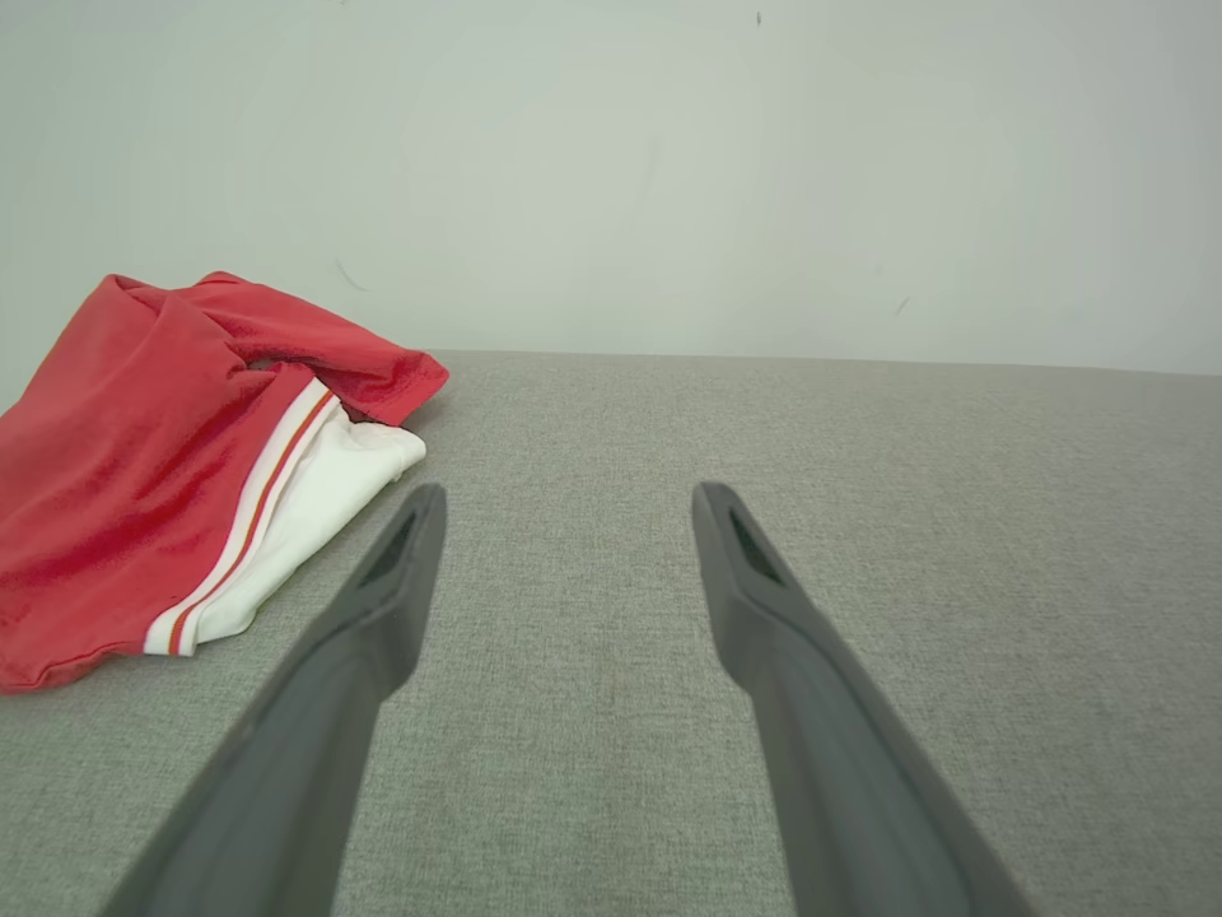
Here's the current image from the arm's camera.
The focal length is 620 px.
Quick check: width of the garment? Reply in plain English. The breadth of the garment is about 22.6cm.
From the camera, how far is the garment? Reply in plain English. In camera coordinates, the garment has a depth of 26.1cm.
